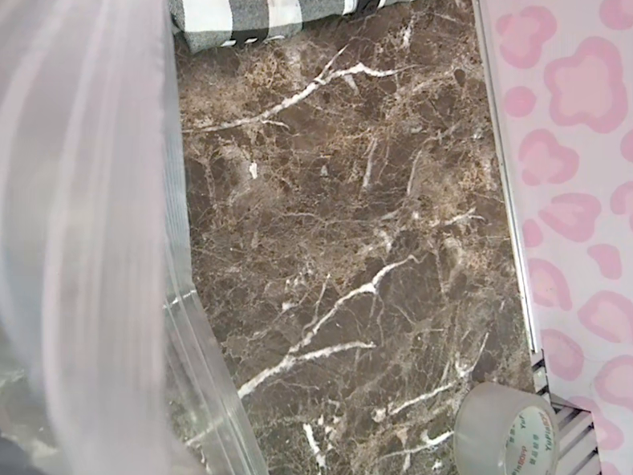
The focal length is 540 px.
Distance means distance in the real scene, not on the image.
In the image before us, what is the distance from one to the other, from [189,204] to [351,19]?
0.21 m

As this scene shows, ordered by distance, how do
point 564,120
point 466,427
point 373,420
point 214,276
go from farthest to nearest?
point 564,120
point 466,427
point 373,420
point 214,276

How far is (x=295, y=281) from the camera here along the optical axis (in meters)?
0.42

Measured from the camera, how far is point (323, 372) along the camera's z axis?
0.44 metres

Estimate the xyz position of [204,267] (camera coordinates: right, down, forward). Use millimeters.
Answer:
(-81, 19, 369)

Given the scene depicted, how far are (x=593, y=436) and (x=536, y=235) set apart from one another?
232 mm

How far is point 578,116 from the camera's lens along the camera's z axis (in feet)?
2.02

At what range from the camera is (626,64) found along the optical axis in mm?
568

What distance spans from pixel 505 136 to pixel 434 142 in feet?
0.46

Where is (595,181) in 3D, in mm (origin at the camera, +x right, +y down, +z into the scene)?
(287, -58, 625)

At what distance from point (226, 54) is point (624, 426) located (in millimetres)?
609

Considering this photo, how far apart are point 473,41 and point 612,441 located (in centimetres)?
47.0

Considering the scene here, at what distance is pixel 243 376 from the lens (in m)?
0.39

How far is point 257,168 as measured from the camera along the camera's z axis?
0.40 metres

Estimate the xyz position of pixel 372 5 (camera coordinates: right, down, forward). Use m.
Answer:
(0.040, -0.168, 0.419)

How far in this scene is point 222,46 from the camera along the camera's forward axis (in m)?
0.35

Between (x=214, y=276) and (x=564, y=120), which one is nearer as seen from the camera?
(x=214, y=276)

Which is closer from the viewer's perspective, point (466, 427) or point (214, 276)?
point (214, 276)

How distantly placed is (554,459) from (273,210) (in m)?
0.38

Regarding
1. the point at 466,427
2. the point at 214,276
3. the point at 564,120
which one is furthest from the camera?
the point at 564,120

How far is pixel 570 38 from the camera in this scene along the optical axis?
59.5 centimetres

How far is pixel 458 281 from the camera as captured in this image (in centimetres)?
54.8
